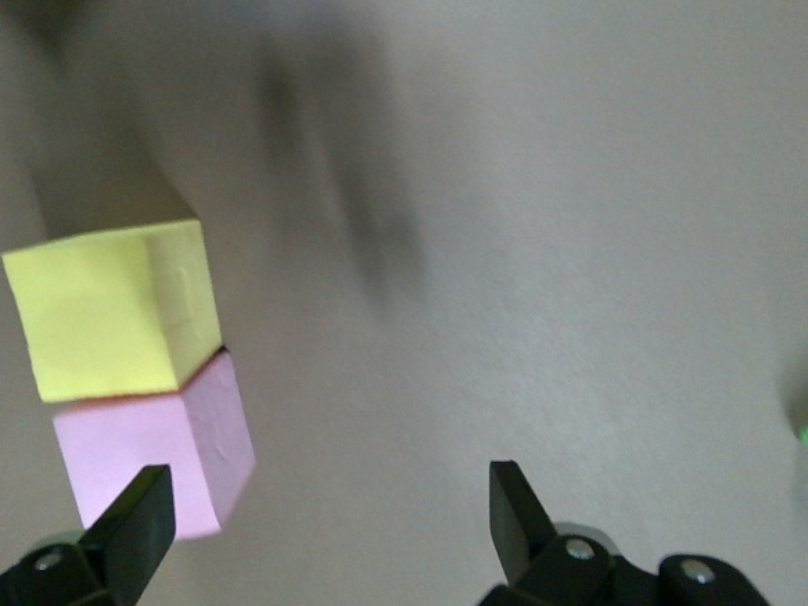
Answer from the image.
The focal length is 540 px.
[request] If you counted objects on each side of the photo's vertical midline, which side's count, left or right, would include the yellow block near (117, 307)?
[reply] left
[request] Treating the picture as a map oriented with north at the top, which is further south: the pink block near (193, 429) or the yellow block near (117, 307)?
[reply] the pink block
